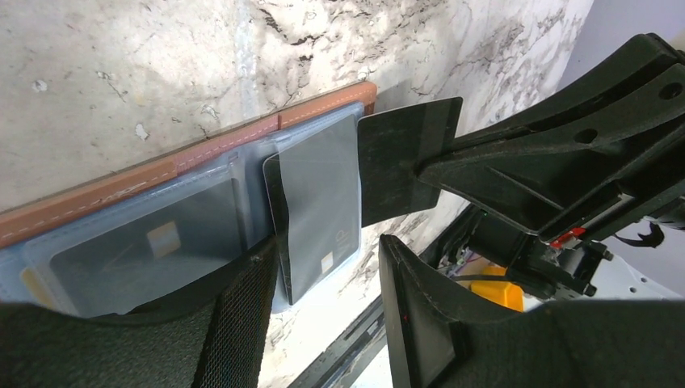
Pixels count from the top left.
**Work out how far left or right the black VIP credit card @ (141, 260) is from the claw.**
Looks like 5.6 centimeters left.

